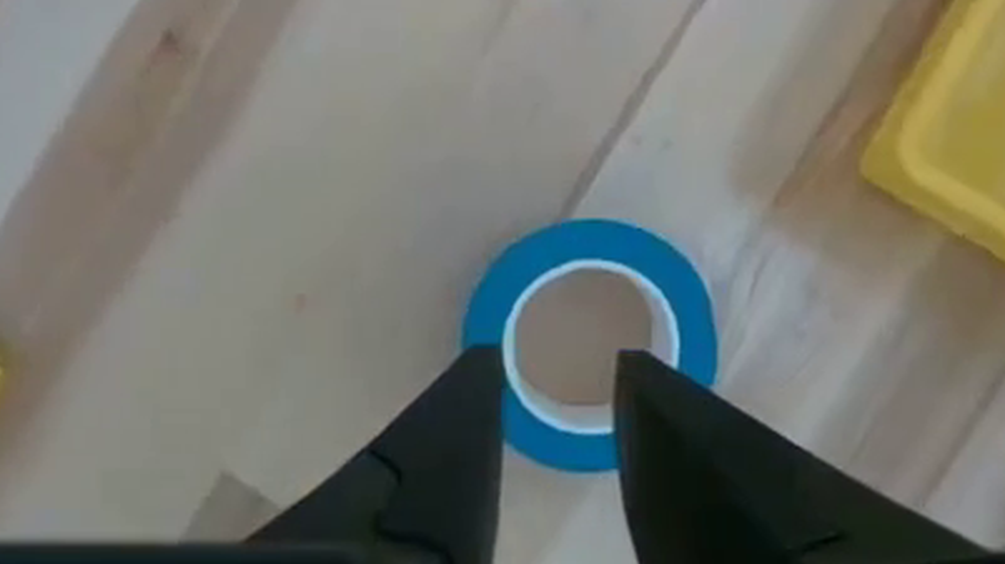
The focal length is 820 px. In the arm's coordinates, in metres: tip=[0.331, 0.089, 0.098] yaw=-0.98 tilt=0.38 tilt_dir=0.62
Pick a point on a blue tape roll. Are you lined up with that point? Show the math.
Blue tape roll: at (562, 434)
Going straight down, the gripper lands at: (526, 323)
Offset right in the image ≈ 0.008 m
Offset up in the image ≈ -0.024 m
Image right, in the arm's axes = (cos(yaw), sin(yaw)) = (cos(-0.98), sin(-0.98)) = (0.557, -0.830)
Image up, in the arm's axes = (-sin(yaw), cos(yaw)) = (0.830, 0.557)
Move = offset right × image right + offset up × image up = 0.008 × (0.557, -0.830) + (-0.024) × (0.830, 0.557) = (-0.015, -0.020) m
Target = tip + move = (0.331, 0.089) + (-0.015, -0.020) = (0.316, 0.069) m
Distance to move = √((-0.015)² + (-0.020)²) = 0.025 m
Lined up (within 0.02 m)? 0.025 ≥ 0.02, so no
